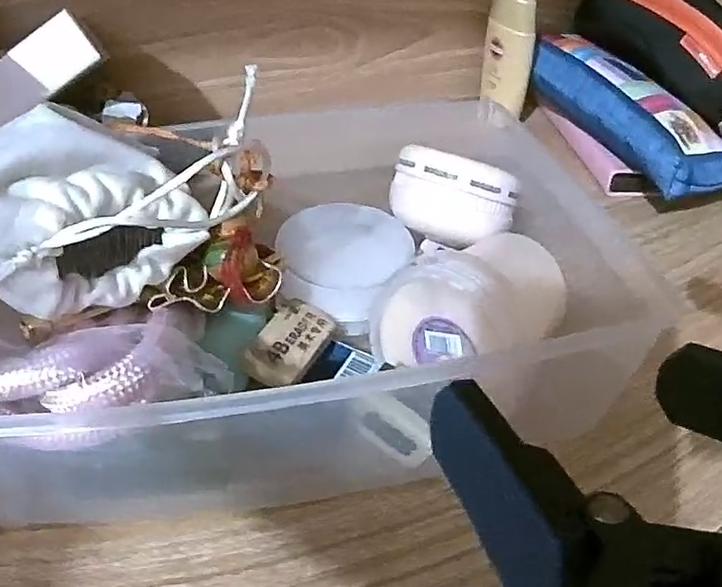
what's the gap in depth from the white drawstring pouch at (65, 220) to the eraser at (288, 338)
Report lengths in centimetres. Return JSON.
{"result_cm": 7.5}
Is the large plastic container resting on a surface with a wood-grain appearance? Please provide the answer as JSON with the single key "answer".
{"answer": "yes"}
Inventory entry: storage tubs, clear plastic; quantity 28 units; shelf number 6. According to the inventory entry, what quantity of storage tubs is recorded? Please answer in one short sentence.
The recorded quantity is 28 units.
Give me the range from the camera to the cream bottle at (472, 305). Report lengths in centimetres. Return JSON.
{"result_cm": 19.6}
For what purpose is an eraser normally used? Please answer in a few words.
Removing pencil marks
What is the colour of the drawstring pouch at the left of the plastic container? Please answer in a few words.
White
